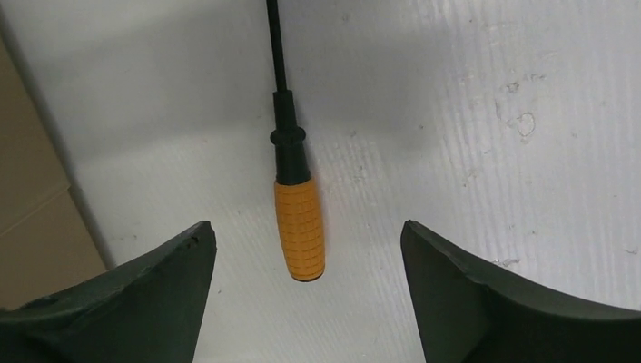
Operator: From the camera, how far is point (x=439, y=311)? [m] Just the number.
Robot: 0.108
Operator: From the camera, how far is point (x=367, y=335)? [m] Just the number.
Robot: 0.241
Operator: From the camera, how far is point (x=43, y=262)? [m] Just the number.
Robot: 0.180
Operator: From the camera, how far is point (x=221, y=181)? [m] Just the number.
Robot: 0.201
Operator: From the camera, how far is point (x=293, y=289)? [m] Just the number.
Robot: 0.230
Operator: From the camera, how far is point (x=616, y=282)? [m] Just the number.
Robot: 0.201
